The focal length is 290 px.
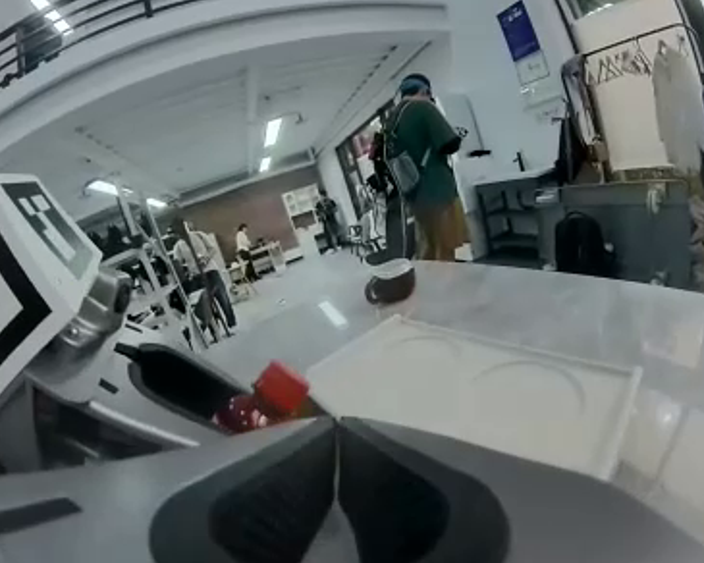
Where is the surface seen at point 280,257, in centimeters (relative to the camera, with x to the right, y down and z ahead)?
(-137.6, -46.3, 549.0)

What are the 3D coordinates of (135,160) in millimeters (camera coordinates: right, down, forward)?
(-3169, -1775, 3463)

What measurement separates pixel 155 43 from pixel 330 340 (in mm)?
2698

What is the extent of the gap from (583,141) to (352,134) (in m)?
4.03

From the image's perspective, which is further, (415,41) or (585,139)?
(415,41)

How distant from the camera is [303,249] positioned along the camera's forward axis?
5.67m

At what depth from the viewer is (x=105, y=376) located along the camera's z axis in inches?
4.56

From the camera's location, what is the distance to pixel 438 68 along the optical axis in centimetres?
271.7

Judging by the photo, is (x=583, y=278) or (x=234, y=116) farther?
(x=234, y=116)

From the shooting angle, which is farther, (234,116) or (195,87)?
(234,116)

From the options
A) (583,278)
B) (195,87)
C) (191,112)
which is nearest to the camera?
(583,278)

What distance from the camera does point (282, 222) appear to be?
5.52 meters

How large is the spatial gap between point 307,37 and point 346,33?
0.35m

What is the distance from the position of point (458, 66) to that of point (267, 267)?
14.659 ft

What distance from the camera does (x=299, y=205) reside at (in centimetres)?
550.4

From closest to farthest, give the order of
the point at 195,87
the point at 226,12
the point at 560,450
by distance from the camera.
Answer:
the point at 560,450 → the point at 226,12 → the point at 195,87

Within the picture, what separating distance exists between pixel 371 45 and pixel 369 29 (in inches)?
12.45

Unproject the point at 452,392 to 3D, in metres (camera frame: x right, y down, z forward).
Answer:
(0.077, 0.085, 0.210)

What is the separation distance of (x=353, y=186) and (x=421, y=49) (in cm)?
287.1

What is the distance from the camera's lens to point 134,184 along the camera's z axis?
3754mm

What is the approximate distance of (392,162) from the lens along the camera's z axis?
5.214 feet

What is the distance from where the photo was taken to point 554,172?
1.97 meters

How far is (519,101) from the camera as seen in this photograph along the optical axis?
2094 mm
